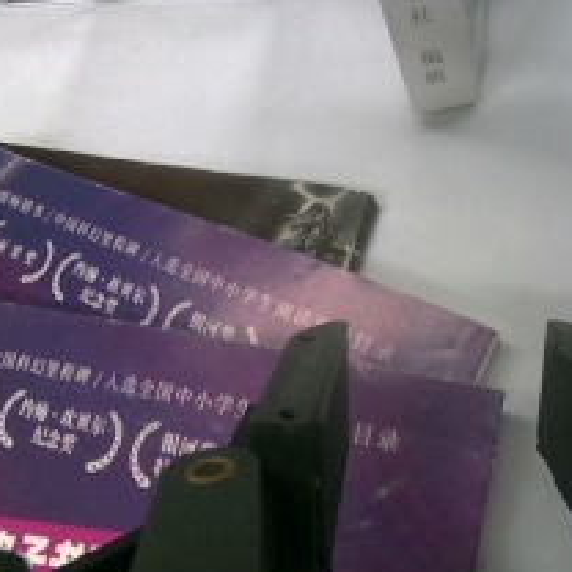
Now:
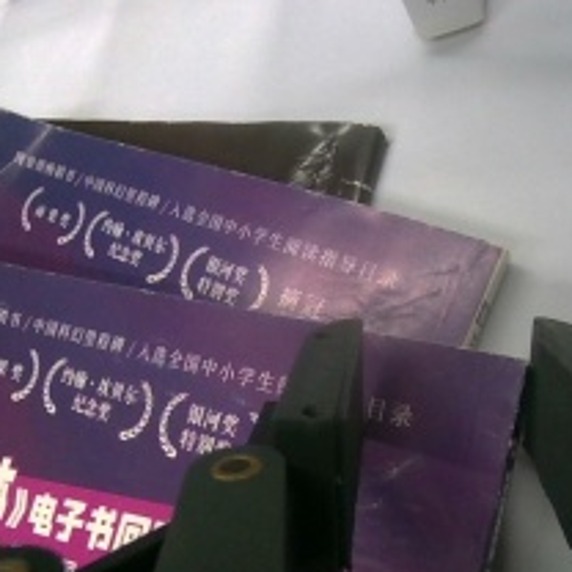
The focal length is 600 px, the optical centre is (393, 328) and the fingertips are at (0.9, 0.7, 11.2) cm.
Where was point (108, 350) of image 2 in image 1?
[73, 381]
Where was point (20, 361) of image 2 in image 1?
out of view
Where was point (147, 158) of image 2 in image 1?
[126, 202]
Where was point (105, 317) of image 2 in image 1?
[70, 347]
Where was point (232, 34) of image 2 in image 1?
[216, 80]
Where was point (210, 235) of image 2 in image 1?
[194, 289]
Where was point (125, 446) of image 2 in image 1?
[92, 478]
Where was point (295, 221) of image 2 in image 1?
[285, 284]
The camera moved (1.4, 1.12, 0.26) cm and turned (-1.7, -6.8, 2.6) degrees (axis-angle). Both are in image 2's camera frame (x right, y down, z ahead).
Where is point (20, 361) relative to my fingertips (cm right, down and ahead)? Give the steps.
In image 1: out of view, so can't triangulate
Estimated depth ≈ 15.8 cm
Right of the camera = (x − centre x) × depth ÷ focal length = (20 − 393) × 15.8 ÷ 600 = -9.8 cm
Down from the camera = (y − centre y) × depth ÷ focal length = (361 − 328) × 15.8 ÷ 600 = 0.9 cm
From the fingertips = (right, down, depth) − fingertips = (-9.8, 0.9, 15.8) − (0.9, 0.7, 11.2) = (-10.7, 0.2, 4.6) cm
Is that point where the fingertips would close? no
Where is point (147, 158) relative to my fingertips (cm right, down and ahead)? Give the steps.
In image 1: (126, 202)
Lens distortion: small
With the camera's turn undone = (126, 202) rotated by (1.7, 6.8, -2.6) degrees = (201, 200)
Shift in x = 201 − 147 = 54 px
Pixels from centre = 201 − 393 = -192 px
Depth = (focal length × move right − pixels from centre × move ahead) ÷ shift = (600 × 1.4 − (-192) × 0.26) ÷ 54 = (840 − (-49.92)) ÷ 54 = 889.92 ÷ 54 = 16.5 cm
Right of the camera = (x − centre x) × depth ÷ focal length = (147 − 393) × 16.5 ÷ 600 = -6.8 cm
Down from the camera = (y − centre y) × depth ÷ focal length = (158 − 328) × 16.5 ÷ 600 = -4.7 cm
From the fingertips = (right, down, depth) − fingertips = (-6.8, -4.7, 16.5) − (0.9, 0.7, 11.2) = (-7.7, -5.4, 5.3) cm
Is that point where the fingertips would close? no
